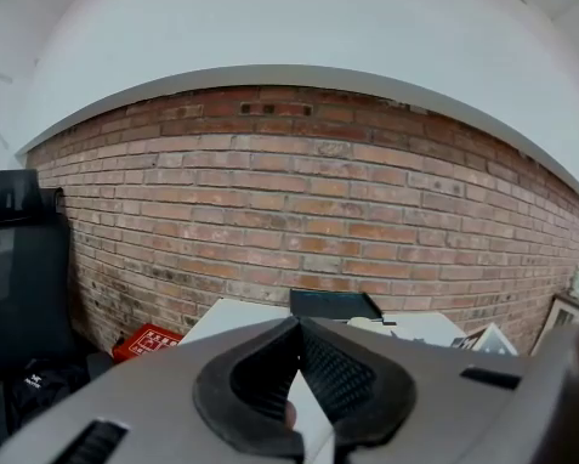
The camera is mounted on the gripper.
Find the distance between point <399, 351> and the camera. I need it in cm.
That's 6 cm.
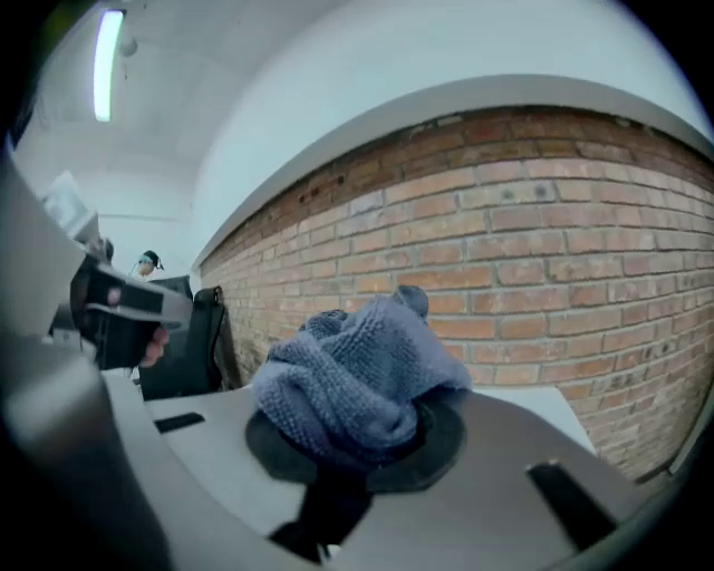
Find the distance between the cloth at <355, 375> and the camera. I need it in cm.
That's 7 cm.
